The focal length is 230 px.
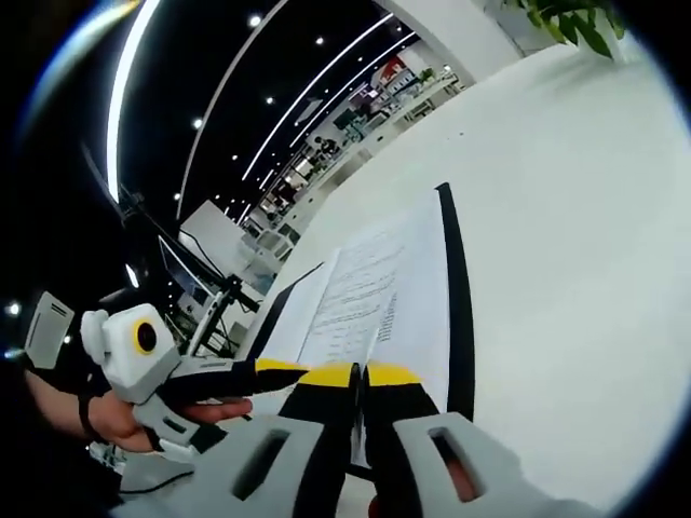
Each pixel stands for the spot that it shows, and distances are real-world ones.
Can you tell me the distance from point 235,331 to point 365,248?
6.112ft

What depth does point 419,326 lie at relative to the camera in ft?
0.51

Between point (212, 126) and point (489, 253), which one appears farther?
point (212, 126)

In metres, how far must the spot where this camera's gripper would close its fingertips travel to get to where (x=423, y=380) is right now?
0.04

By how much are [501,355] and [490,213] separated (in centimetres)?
13.1

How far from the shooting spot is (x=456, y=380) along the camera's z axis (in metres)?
0.11

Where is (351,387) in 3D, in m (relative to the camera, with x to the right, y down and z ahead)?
(-0.001, 0.048, 0.080)

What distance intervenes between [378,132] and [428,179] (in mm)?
2275

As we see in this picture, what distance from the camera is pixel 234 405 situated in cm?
16.5

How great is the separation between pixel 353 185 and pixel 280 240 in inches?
103.32

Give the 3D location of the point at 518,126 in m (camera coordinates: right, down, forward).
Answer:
(0.232, -0.195, 0.215)

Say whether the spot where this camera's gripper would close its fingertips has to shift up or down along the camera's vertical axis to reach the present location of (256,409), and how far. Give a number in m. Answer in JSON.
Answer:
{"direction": "down", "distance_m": 0.138}

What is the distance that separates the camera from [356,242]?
361 mm

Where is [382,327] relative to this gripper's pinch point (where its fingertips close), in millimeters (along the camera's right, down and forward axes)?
(19, -10, 57)

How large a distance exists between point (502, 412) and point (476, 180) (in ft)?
0.78

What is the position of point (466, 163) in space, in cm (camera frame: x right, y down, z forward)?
(15.6, -14.1, 26.8)

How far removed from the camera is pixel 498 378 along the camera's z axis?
9.3cm

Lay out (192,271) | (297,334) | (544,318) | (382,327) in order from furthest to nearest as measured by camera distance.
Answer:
(192,271)
(297,334)
(382,327)
(544,318)

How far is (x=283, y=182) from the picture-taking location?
5.01 meters

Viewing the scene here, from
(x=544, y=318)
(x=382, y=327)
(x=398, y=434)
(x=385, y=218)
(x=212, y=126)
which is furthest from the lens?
(x=212, y=126)

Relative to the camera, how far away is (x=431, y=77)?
3.53 meters

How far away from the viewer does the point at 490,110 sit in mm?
324

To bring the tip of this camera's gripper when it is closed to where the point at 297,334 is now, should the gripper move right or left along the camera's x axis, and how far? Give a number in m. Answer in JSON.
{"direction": "left", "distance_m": 0.084}

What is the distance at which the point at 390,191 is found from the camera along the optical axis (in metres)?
0.44

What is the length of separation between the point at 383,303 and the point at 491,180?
0.575ft

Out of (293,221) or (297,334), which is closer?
(297,334)
